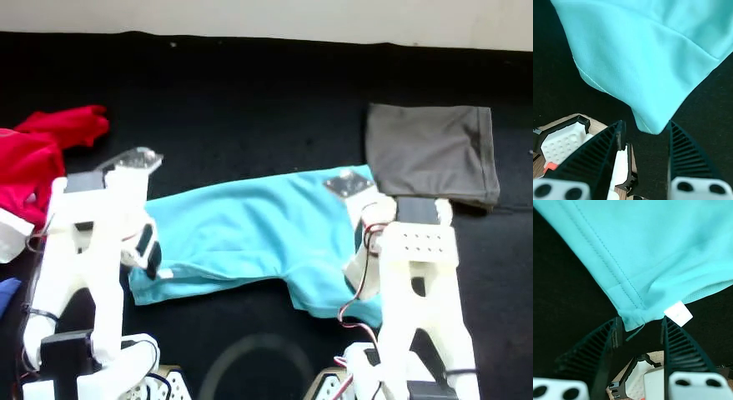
closer to camera (the surface at column 595, row 219 vs the surface at column 727, row 368): the surface at column 595, row 219
sensor-to-surface at column 589, row 273 distance: 16 centimetres
camera depth of the surface at column 587, row 237: 13 centimetres
camera range to the surface at column 691, row 272: 14 centimetres
distance camera to the surface at column 552, row 235: 14 centimetres
